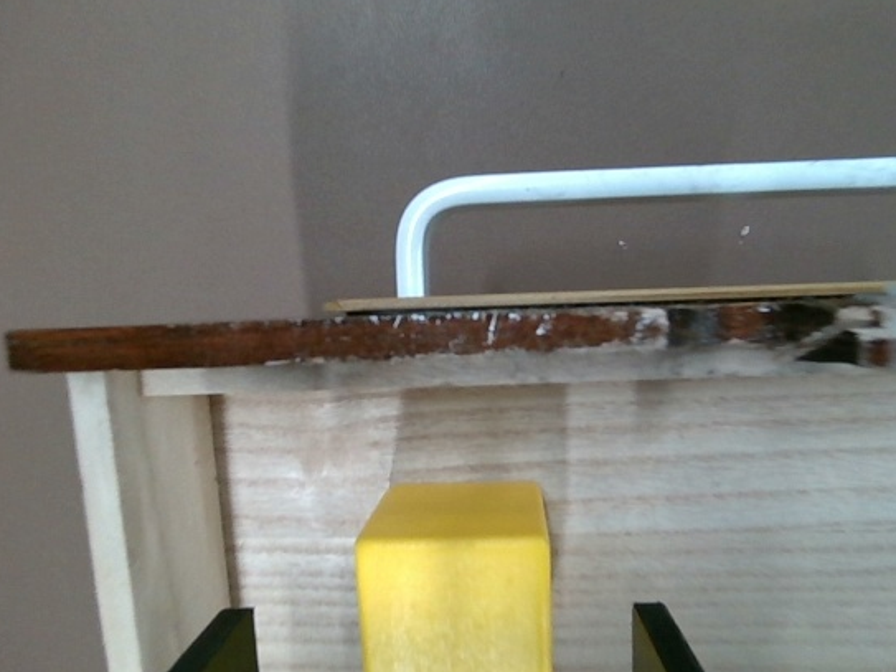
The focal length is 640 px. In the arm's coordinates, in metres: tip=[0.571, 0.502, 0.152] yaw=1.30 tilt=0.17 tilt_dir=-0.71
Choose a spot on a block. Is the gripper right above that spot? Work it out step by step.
Block: at (456, 600)
Where the gripper would land: (445, 616)
Gap right in the image ≈ 0.004 m
Gap up in the image ≈ 0.008 m
Image right, in the arm's axes = (cos(yaw), sin(yaw)) = (cos(1.30), sin(1.30)) = (0.267, 0.964)
Image up, in the arm's axes = (-sin(yaw), cos(yaw)) = (-0.964, 0.267)
Move = gap right × image right + gap up × image up = 0.004 × (0.267, 0.964) + 0.008 × (-0.964, 0.267) = (-0.007, 0.006) m
Goal = tip + move = (0.571, 0.502) + (-0.007, 0.006) = (0.564, 0.508) m
Distance to move = √((-0.007)² + 0.006²) = 0.009 m
Lined up (within 0.02 m)? 0.009 < 0.02, so yes
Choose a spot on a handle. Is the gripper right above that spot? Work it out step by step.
Handle: at (698, 180)
Where the gripper would land: (445, 616)
Gap right in the image ≈ 0.062 m
Gap up in the image ≈ 0.108 m
Image right, in the arm's axes = (cos(yaw), sin(yaw)) = (cos(1.30), sin(1.30)) = (0.267, 0.964)
Image up, in the arm's axes = (-sin(yaw), cos(yaw)) = (-0.964, 0.267)
Move = gap right × image right + gap up × image up = 0.062 × (0.267, 0.964) + 0.108 × (-0.964, 0.267) = (-0.088, 0.089) m
Goal = tip + move = (0.571, 0.502) + (-0.088, 0.089) = (0.483, 0.591) m
Distance to move = √((-0.088)² + 0.089²) = 0.125 m
Lined up (within 0.02 m)? 0.125 ≥ 0.02, so no
